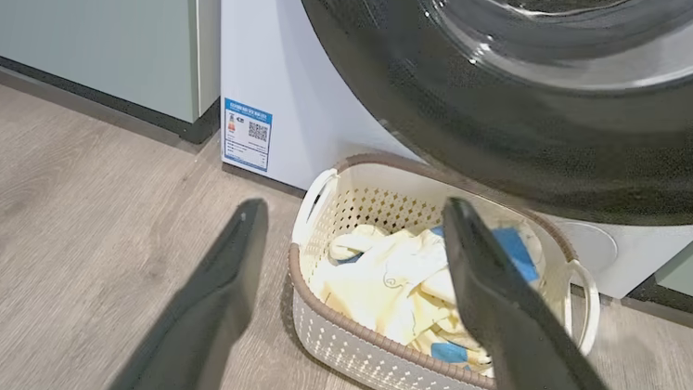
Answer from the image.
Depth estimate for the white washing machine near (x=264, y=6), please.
Estimated at 0.466 metres.
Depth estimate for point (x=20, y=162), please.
Estimated at 0.664 metres.
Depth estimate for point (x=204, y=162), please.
Estimated at 0.717 metres.
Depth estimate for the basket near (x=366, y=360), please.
Estimated at 0.448 metres.
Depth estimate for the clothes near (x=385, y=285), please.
Estimated at 0.472 metres.
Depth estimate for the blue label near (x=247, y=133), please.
Estimated at 0.619 metres.
